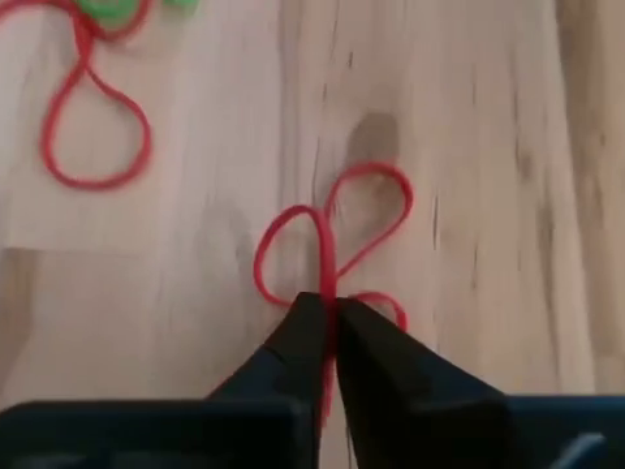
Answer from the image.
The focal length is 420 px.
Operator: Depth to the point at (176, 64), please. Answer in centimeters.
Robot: 13.8 cm
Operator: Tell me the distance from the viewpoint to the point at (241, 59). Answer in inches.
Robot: 5.5 in
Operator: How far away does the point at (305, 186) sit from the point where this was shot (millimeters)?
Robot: 131 mm
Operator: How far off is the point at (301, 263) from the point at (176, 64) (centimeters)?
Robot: 7.8 cm
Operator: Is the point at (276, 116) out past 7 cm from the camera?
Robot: yes
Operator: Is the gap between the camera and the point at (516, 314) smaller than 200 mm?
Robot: yes
